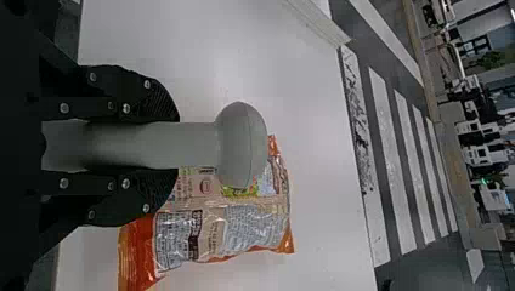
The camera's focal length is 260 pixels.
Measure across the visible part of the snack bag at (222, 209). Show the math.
Real size ≈ 19.6 cm
Opposite edges: (119, 235), (287, 193)
Size in pixels = √((287 − 119)² + (235 − 193)²) = 173 px
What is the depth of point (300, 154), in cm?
50.2
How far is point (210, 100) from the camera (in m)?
0.369
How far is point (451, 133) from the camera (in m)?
6.560
